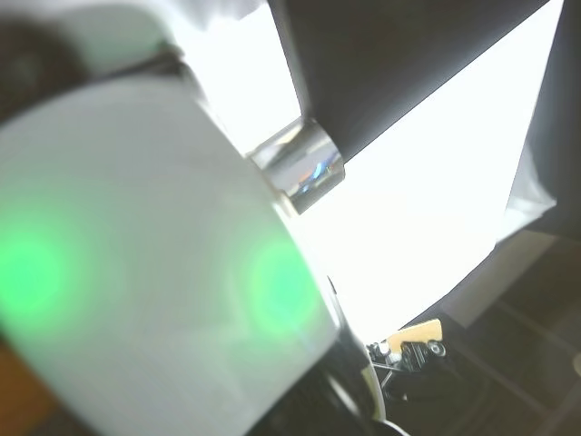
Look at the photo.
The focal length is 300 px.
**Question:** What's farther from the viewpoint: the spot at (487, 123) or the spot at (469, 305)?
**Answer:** the spot at (469, 305)

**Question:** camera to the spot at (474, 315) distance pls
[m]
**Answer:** 1.82m

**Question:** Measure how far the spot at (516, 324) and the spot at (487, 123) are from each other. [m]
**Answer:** 1.83m

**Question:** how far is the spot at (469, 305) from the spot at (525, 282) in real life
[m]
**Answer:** 0.38m

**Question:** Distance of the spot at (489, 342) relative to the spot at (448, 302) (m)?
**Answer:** 0.34m

